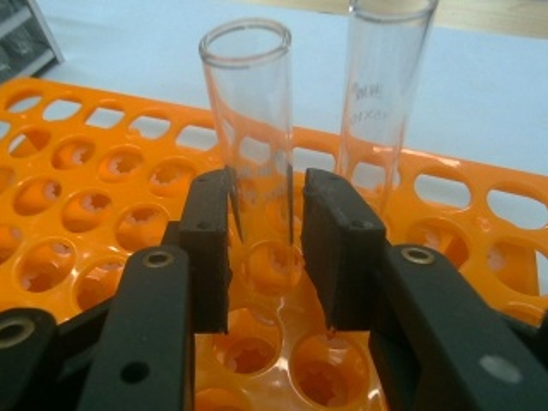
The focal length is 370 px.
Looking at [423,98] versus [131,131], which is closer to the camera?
[131,131]

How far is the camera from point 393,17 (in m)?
0.066

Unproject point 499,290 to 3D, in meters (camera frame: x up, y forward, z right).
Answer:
(-0.023, 0.107, 0.061)

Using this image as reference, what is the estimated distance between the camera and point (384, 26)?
68mm

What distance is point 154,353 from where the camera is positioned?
1.90 inches

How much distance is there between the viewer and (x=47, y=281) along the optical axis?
0.361 feet

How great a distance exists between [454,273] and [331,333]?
3.8 cm

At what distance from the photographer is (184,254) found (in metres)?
0.071

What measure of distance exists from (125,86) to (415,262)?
0.762 feet

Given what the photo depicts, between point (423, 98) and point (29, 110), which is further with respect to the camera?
point (423, 98)

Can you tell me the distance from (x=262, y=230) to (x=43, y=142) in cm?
11.5

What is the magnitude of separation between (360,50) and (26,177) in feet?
0.413

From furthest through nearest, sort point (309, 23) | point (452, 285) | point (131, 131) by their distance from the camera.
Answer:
point (309, 23) → point (131, 131) → point (452, 285)

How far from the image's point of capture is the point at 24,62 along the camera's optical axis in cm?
23.9

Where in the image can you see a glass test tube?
(250, 129)

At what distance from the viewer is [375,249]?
7.6cm

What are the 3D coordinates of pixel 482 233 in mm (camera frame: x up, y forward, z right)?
(-9, 118, 62)

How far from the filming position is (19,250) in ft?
0.372
